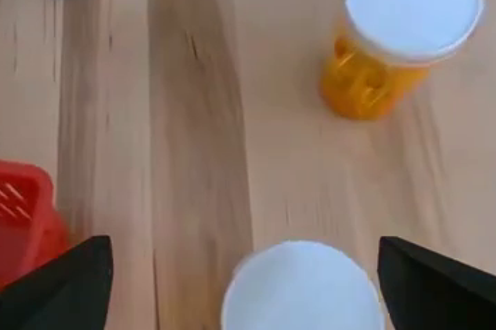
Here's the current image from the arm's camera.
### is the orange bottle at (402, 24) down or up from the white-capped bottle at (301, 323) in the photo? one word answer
Up.

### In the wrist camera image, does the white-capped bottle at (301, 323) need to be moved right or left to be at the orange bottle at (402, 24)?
Right.

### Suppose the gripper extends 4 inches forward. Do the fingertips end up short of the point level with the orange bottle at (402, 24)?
Nope.

